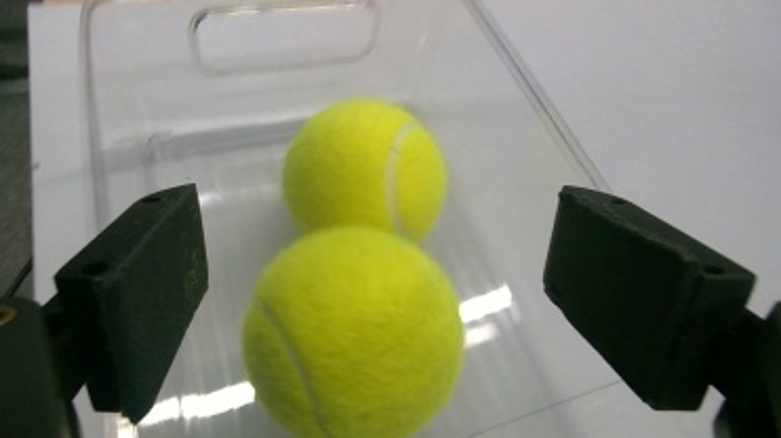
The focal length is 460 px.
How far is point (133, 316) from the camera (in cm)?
7.4
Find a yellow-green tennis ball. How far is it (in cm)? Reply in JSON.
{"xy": [365, 173], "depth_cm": 16.6}
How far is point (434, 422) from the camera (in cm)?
17.7
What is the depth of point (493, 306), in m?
0.21
